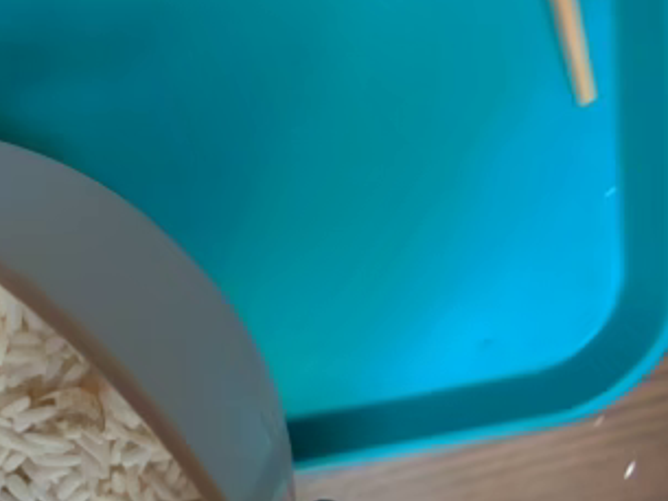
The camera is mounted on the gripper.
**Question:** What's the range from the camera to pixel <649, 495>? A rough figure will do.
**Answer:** 29 cm

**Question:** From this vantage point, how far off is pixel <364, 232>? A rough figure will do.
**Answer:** 24 cm

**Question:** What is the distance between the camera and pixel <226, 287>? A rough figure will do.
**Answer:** 24 cm

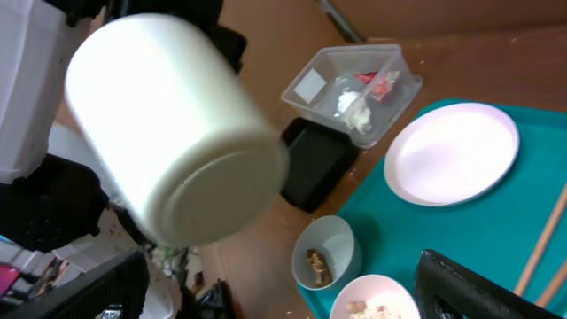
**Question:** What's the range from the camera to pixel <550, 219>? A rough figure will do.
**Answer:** 31 cm

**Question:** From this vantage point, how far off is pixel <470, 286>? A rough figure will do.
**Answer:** 7 cm

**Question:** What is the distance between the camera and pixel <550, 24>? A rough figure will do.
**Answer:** 45 cm

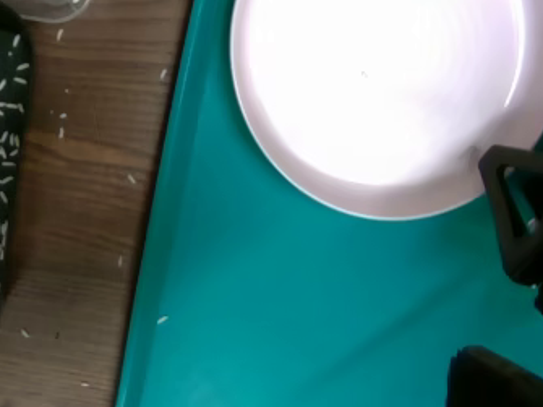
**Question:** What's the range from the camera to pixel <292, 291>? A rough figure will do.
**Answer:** 32 cm

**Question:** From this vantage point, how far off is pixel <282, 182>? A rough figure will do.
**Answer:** 31 cm

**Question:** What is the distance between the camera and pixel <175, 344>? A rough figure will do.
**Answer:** 31 cm

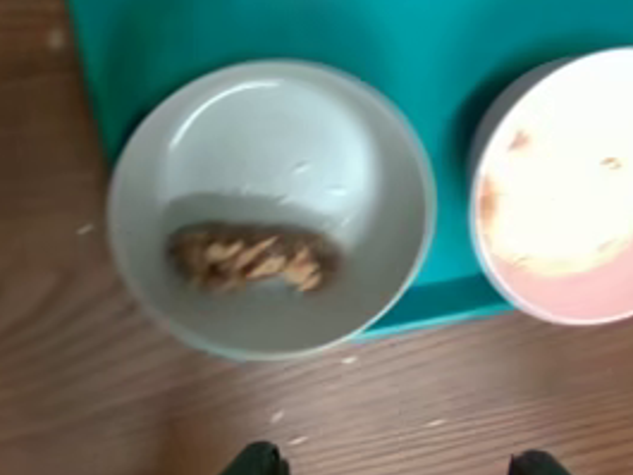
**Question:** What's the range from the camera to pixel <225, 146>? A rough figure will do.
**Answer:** 32 cm

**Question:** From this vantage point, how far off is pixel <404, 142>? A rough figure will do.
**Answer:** 30 cm

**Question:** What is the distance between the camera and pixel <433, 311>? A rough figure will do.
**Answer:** 36 cm

